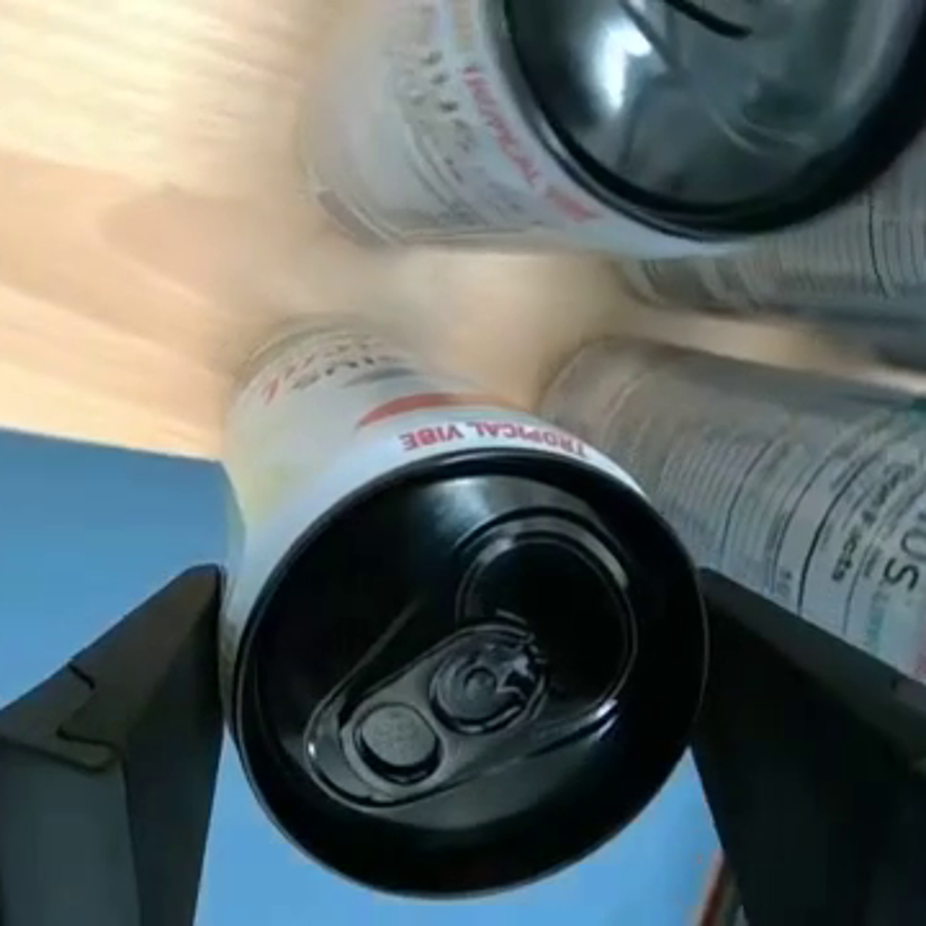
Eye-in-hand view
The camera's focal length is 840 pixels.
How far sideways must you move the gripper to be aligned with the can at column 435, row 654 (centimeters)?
Left by 0.4 cm.
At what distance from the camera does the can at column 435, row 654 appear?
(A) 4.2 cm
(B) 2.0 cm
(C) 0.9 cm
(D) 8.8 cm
(D) 8.8 cm
